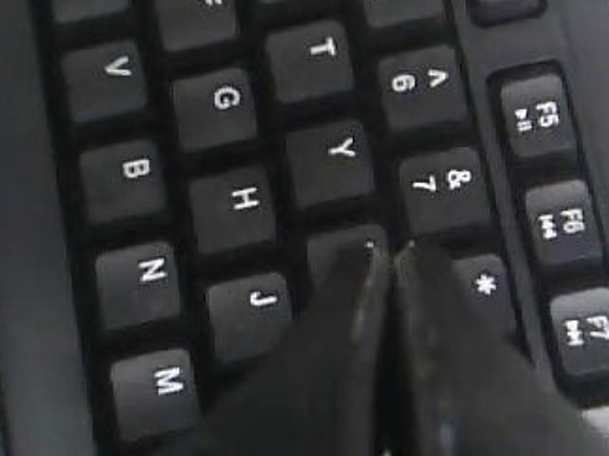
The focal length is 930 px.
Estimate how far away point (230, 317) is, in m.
0.163
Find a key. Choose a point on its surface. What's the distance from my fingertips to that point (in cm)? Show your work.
Where the fingertips would meet: at (390, 361), depth ≈ 12.0 cm
Key: at (138, 285), depth ≈ 16.5 cm
Forward = object depth − fingertip depth = 16.5 − 12.0 = 4.5 cm
Right of the fingertips ≈ -4.4 cm
Down from the fingertips ≈ -0.1 cm
Total distance = √(forward² + right² + down²) = √(4.5² + (-4.4)² + (-0.1)²) = 6.3 cm
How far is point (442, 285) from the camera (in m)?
0.103
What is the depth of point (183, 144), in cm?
16.8
